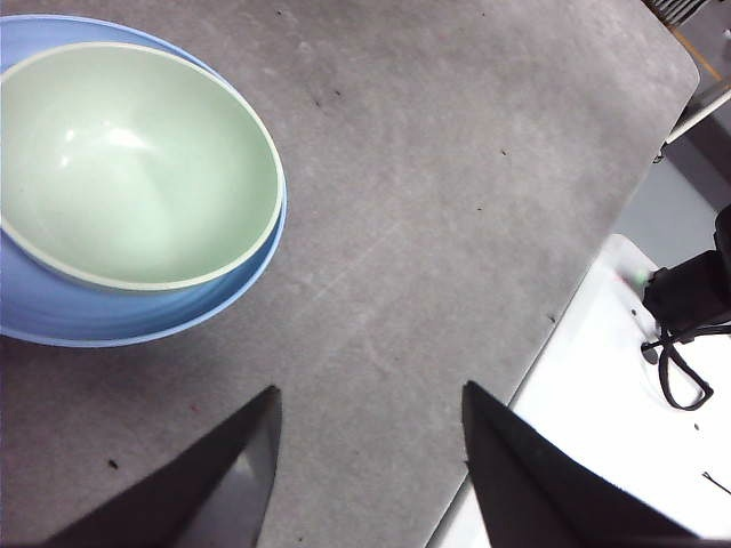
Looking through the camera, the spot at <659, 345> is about 45.6 centimetres away.
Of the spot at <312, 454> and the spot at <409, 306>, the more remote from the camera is the spot at <409, 306>.
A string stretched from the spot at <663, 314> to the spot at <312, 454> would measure 34.6 centimetres.
